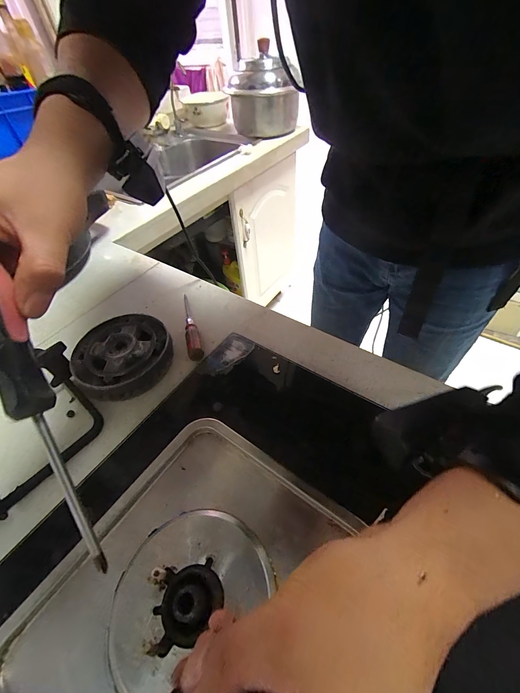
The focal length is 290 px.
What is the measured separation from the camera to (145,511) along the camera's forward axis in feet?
0.933

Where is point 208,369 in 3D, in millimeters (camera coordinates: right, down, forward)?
(-68, 31, 386)

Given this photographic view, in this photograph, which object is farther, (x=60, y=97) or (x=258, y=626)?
(x=60, y=97)

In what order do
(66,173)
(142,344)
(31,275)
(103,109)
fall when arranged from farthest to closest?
(142,344)
(103,109)
(66,173)
(31,275)

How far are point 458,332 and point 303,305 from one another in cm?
124.0

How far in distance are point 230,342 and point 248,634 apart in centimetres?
31.9

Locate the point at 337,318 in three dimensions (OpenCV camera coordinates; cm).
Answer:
(15.2, -5.6, 57.4)

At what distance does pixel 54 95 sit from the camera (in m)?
0.216

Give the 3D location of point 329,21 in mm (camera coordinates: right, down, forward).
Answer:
(64, -301, 271)

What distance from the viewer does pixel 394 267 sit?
45.6cm

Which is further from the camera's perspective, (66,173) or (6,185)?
(66,173)

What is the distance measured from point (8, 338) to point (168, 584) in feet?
0.750

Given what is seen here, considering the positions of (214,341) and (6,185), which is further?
(214,341)

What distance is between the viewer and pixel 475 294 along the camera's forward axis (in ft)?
1.418

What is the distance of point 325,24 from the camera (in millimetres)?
272

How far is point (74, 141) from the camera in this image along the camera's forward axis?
217mm

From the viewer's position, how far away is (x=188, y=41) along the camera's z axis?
12.25 inches

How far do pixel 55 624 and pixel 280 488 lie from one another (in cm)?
21.1

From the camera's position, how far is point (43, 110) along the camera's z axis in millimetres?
213

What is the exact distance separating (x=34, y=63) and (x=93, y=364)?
1.043 metres

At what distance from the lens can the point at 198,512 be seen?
28.3 cm

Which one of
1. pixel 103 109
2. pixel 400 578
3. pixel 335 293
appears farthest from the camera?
pixel 335 293

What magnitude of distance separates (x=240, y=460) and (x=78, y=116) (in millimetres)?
333
